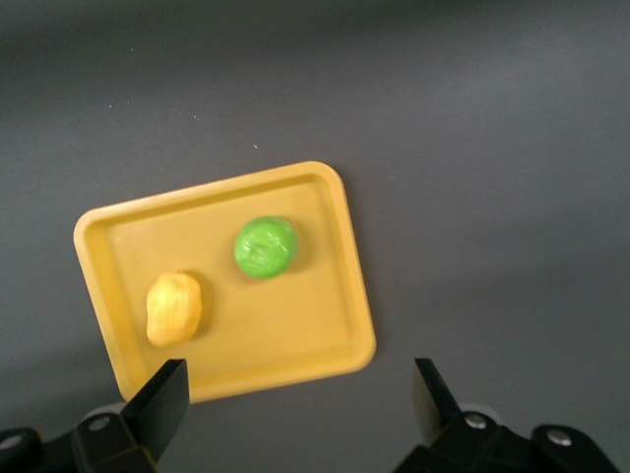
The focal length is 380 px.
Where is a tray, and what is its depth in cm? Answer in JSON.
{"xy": [298, 325], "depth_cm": 49.8}
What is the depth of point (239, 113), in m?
0.46
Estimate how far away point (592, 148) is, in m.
0.47
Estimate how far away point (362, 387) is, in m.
0.51
